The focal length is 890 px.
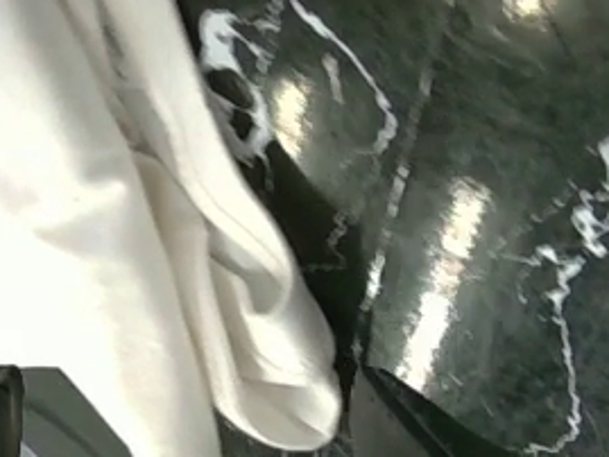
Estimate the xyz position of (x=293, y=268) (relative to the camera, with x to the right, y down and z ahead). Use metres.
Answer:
(-0.004, 0.011, 0.240)

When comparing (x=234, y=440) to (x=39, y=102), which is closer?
(x=39, y=102)

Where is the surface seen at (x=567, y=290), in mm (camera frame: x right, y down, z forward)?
(56, 14, 197)

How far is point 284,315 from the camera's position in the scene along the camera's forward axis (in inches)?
9.42

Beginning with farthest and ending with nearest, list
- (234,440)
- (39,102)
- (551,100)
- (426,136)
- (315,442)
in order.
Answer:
(234,440), (315,442), (39,102), (426,136), (551,100)

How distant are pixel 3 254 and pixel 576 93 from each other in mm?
200

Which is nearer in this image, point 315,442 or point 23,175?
point 23,175

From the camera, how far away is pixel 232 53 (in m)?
0.22

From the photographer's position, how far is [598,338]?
199 millimetres

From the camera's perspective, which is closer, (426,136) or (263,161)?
(426,136)

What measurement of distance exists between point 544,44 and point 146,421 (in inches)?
6.61

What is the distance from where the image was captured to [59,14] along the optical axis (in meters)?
0.23

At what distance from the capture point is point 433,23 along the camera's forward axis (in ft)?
0.60

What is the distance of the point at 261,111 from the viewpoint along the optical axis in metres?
0.23

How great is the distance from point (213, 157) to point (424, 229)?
61 millimetres

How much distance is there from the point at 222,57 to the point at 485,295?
8.8cm

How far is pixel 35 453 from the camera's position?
0.53 m

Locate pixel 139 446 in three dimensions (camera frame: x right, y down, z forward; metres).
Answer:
(-0.053, 0.070, 0.279)

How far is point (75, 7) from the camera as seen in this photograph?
23.0 centimetres

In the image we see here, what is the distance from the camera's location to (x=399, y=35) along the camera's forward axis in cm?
18.9

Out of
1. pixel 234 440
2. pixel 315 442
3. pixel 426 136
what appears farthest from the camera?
pixel 234 440

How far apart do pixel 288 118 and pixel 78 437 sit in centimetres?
29.5
